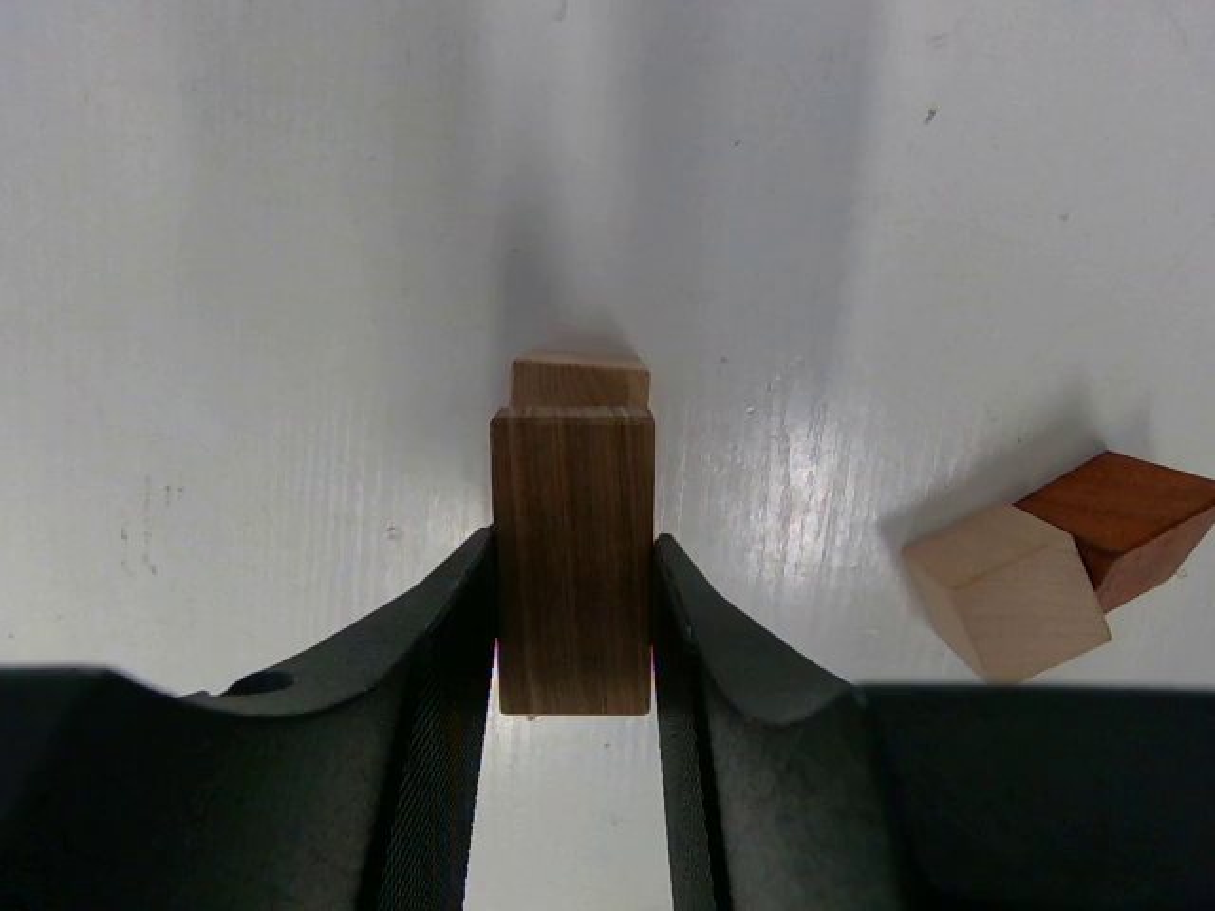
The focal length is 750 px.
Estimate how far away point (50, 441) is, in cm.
18.9
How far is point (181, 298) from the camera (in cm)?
18.2
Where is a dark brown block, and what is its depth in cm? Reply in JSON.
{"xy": [574, 530], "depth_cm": 13.8}
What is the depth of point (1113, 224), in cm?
17.8
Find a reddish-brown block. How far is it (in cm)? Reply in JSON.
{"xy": [1122, 522], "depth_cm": 16.2}
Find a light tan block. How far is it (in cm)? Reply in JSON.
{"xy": [578, 380], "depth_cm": 16.2}
